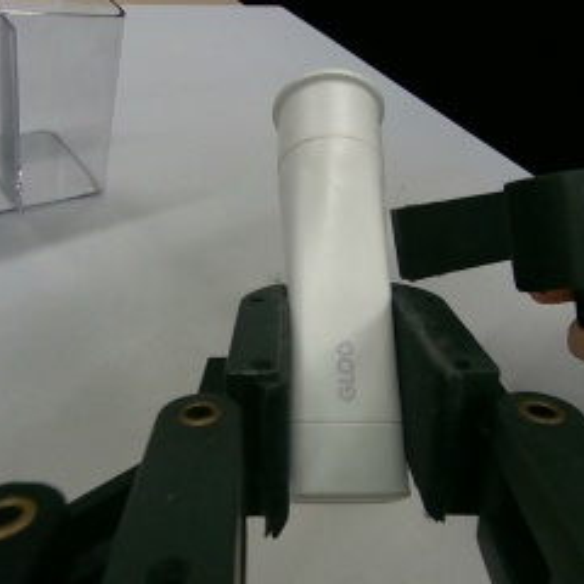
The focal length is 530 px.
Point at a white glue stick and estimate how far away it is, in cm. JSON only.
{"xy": [327, 108], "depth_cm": 10.3}
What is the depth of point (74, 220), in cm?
24.0
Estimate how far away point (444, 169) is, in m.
0.402
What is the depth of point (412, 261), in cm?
17.1
